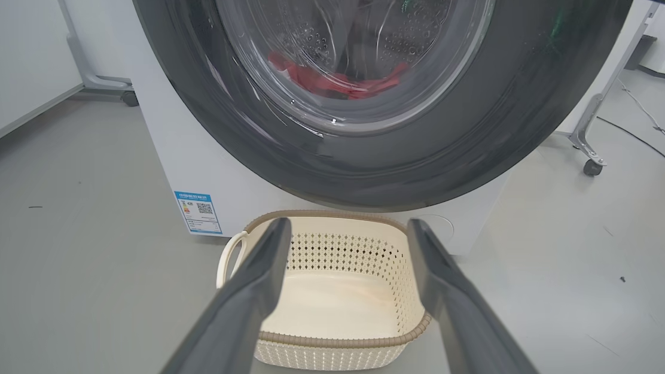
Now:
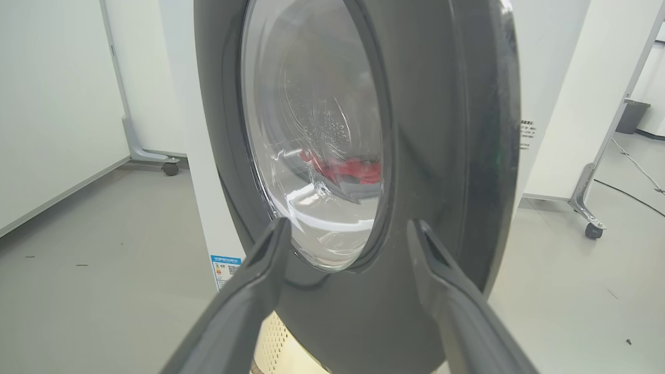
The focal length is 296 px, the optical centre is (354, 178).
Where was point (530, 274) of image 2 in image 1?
[526, 211]
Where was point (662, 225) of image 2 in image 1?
[660, 164]
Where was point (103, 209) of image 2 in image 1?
[56, 144]
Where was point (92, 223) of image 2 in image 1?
[44, 160]
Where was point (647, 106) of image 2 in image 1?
[653, 40]
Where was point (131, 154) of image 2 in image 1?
[84, 82]
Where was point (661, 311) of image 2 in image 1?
[656, 249]
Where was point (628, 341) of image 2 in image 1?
[622, 278]
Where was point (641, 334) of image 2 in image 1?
[636, 272]
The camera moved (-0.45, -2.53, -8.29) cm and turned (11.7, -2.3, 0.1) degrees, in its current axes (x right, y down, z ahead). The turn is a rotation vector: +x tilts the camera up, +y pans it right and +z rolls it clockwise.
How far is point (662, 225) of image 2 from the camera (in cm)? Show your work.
Match in image 1: (660, 164)
Lens distortion: too large to triangulate
Depth by eye ≈ 102.9 cm
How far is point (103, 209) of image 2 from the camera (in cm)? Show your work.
Match in image 1: (56, 144)
Lens distortion: too large to triangulate
Depth by eye ≈ 84.8 cm
